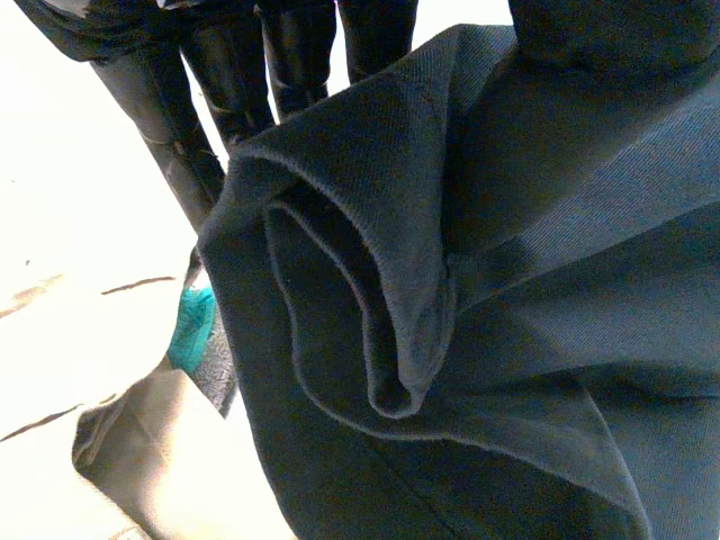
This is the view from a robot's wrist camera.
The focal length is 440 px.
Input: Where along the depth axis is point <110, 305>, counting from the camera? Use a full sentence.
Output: Seen from the camera, point <110, 305> lies at a depth of 10.5in.
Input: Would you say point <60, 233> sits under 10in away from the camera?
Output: No.
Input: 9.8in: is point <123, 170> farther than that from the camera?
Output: Yes.
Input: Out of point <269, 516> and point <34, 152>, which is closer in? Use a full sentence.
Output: Comparing point <269, 516> and point <34, 152>, the smaller distance from the camera belongs to point <269, 516>.
